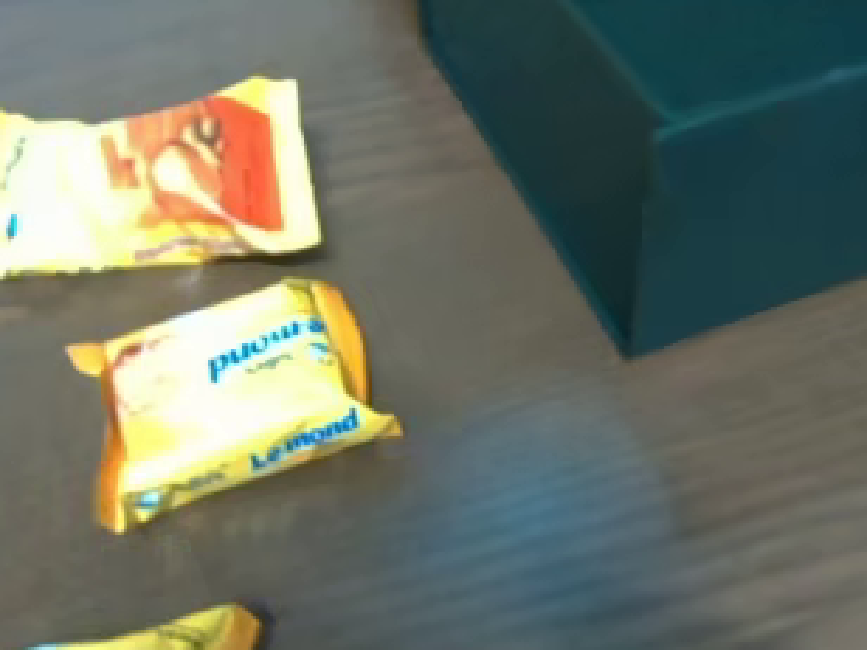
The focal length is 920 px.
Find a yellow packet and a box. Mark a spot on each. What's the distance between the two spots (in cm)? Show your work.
Yellow packet: pixel (170, 187), depth ≈ 28.0 cm
Box: pixel (783, 99), depth ≈ 20.3 cm
Difference across the image ≈ 16.2 cm
Depth difference = 28.0 - 20.3 = 7.7 cm
Straight-line distance = √(difference across the image² + depth difference²) = √(16.2² + 7.7²) = 17.9 cm
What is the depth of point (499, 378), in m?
0.262
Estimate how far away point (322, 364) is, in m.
0.239
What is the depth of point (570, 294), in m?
0.279
